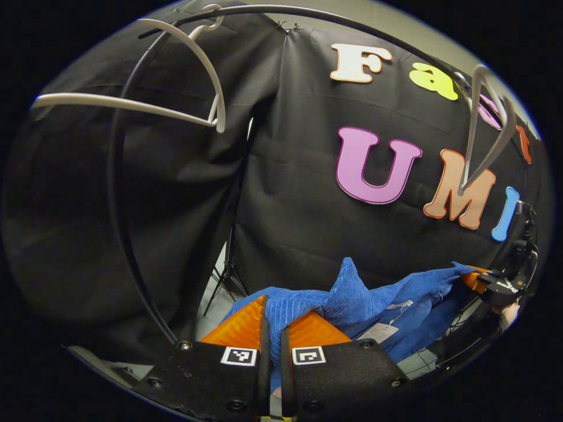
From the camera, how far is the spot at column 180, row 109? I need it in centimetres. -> 37
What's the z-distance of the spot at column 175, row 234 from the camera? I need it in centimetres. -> 49
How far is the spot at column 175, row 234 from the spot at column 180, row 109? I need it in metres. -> 0.41
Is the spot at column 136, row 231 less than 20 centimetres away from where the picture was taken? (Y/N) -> N.
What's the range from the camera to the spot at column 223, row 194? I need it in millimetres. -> 648
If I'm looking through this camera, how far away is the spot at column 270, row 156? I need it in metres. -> 0.70
